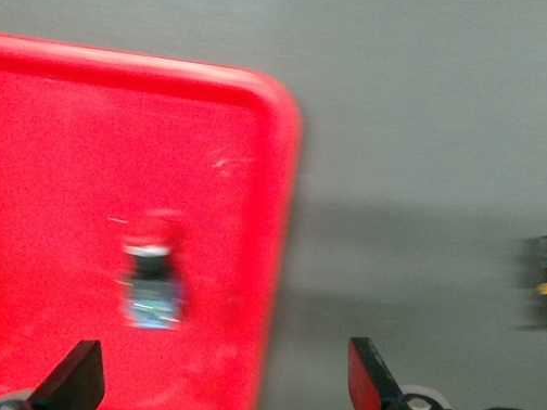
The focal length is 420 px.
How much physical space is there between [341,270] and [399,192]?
0.239 feet

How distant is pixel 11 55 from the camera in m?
0.273

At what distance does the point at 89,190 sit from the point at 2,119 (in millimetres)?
81

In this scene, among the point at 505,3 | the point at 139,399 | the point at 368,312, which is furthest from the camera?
the point at 139,399

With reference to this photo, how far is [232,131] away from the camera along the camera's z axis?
30.0 centimetres

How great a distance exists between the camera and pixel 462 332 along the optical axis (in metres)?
0.333

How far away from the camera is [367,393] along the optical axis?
0.126 m

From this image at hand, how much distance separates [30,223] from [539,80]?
384 mm

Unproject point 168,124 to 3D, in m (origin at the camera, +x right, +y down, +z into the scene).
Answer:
(-0.075, -0.058, 0.300)

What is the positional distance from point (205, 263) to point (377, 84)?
181mm

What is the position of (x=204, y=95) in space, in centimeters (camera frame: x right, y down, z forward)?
(-4.8, -7.6, 29.1)

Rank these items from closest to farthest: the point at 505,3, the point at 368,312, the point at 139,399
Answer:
the point at 505,3 < the point at 368,312 < the point at 139,399

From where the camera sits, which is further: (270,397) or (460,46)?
(270,397)

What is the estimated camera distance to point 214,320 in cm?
33.6

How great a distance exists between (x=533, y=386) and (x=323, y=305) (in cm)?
18.1

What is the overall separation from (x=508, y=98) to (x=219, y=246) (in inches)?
9.00

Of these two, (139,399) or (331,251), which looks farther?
(139,399)

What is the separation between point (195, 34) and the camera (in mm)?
287

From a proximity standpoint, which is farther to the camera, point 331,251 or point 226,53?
point 331,251

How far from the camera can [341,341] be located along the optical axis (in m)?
0.337

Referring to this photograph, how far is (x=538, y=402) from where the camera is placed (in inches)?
13.55

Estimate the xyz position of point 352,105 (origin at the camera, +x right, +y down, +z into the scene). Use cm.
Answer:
(5.5, -6.9, 29.6)

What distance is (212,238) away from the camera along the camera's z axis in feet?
1.049
